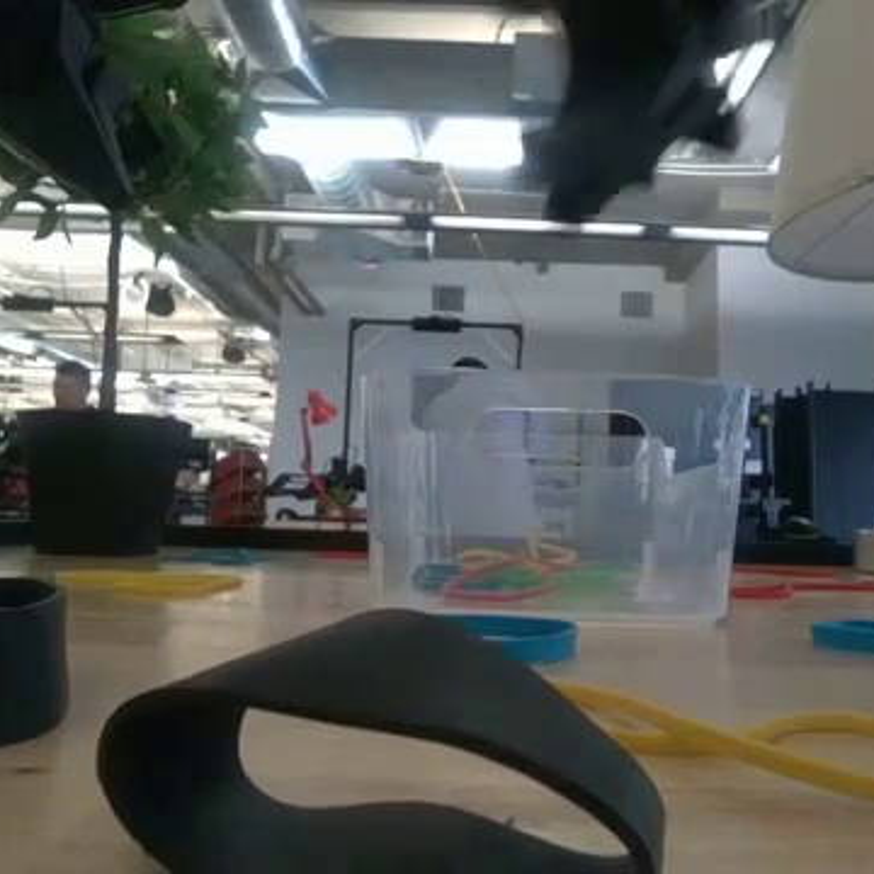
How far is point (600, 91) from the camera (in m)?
0.28
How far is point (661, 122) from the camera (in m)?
0.29
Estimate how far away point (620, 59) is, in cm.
28.3
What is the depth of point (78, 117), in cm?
30.7
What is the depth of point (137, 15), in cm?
37.2
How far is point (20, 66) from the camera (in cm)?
30.9
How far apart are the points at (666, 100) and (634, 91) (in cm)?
1.2
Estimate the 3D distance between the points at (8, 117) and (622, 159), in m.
0.23
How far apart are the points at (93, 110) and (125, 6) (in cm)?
6.5
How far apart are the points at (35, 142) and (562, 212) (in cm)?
20.5
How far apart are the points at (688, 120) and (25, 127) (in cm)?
25.3
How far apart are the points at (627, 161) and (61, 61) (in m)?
0.22
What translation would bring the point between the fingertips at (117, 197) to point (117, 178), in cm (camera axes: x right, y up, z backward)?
0.2, 0.6, 0.5
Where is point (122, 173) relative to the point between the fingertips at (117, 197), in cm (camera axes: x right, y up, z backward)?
0.1, 1.1, -0.3
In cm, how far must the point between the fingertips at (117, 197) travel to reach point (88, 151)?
1.9
